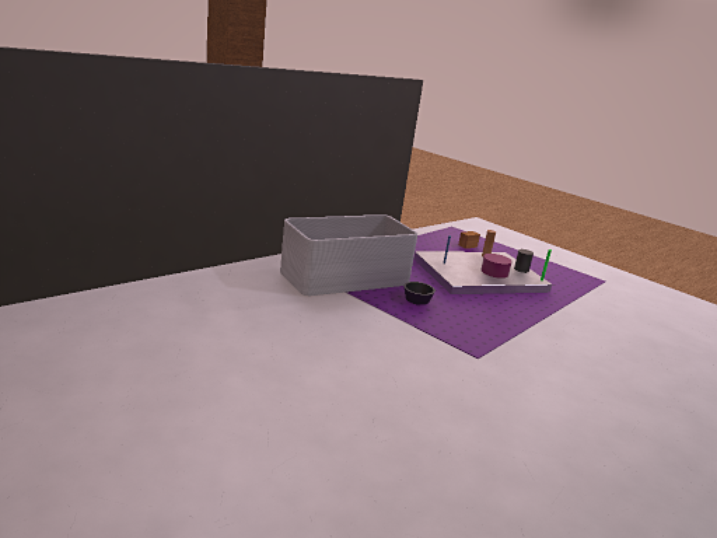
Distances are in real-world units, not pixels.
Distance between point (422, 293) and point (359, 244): 0.140 meters
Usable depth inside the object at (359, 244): 0.089 meters
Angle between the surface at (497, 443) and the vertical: 90°
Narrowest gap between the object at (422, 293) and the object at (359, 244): 0.029 meters
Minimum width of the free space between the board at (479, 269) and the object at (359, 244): 0.058 meters
